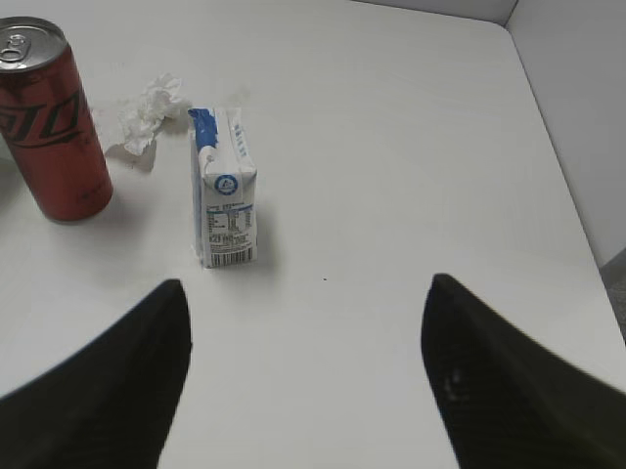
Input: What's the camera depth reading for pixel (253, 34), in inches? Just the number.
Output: 22.0
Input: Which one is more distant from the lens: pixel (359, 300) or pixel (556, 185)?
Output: pixel (556, 185)
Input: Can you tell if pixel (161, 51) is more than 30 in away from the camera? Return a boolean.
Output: false
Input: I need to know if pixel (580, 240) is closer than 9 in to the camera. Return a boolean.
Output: false
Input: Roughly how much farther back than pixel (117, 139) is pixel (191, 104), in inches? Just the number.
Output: 2.6
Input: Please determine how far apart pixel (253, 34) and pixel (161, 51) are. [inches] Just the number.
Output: 4.2
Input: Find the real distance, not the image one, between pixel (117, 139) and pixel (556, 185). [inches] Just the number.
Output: 15.9
